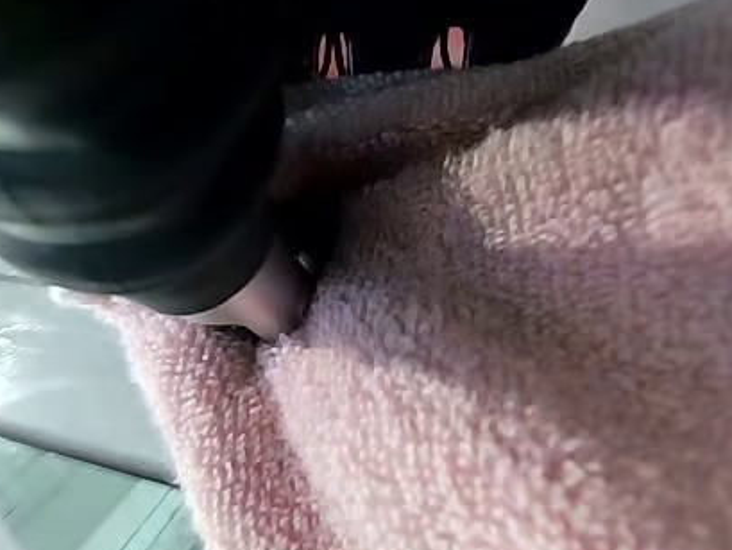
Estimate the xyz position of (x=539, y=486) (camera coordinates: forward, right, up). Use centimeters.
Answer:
(8.2, 2.5, -3.1)

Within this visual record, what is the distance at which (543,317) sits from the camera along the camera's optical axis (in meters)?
0.092

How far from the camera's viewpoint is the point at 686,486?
0.074 meters

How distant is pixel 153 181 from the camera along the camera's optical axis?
0.068 meters

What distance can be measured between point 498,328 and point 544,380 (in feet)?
0.036

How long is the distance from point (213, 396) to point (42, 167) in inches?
1.75

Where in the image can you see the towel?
[593,414]

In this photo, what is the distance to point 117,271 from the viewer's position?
77mm

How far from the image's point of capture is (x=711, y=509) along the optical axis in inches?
2.82

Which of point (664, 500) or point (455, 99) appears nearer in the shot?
point (664, 500)

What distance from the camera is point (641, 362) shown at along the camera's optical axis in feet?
0.275

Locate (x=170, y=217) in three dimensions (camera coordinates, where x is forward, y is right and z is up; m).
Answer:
(0.073, -0.025, 0.007)

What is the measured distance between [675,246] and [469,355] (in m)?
0.035

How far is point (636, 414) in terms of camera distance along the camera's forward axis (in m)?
0.080

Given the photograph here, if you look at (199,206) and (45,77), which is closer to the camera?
(45,77)

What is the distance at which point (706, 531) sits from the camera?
70 millimetres

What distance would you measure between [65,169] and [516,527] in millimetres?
78
